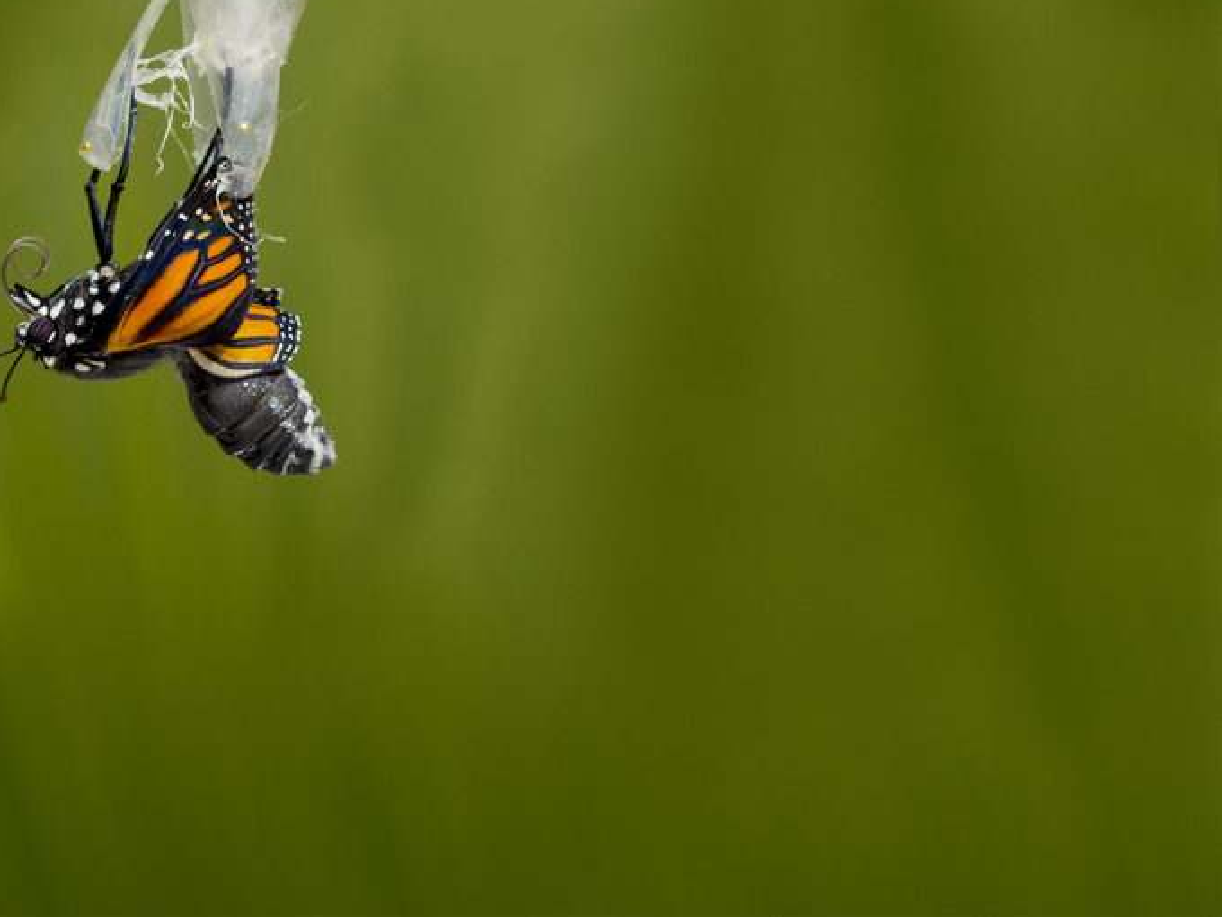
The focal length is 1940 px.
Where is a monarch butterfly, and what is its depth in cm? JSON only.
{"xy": [182, 319], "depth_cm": 17.5}
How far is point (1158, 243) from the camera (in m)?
0.21
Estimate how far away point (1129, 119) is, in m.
0.20
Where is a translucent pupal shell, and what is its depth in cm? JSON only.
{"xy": [123, 85], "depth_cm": 17.0}
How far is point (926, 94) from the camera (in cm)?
21.1
